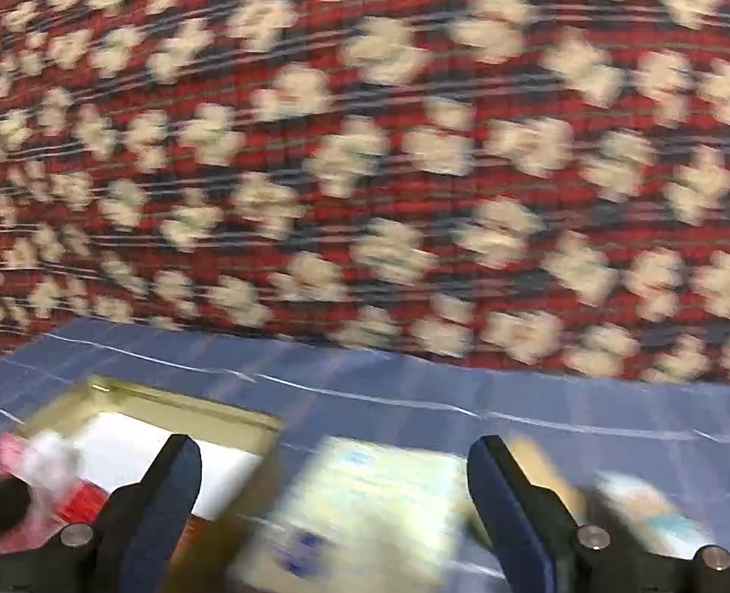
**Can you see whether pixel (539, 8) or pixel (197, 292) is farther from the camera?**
Pixel (197, 292).

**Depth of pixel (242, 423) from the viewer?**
32.8 cm.

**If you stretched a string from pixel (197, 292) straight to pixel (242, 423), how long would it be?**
27.5 cm.

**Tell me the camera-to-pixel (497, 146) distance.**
41.8 cm.

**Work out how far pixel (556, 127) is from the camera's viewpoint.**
40.0 cm.

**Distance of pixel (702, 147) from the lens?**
37.1 cm.

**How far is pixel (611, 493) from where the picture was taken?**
24.4 cm.

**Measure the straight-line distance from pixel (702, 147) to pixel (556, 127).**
17.1 cm.

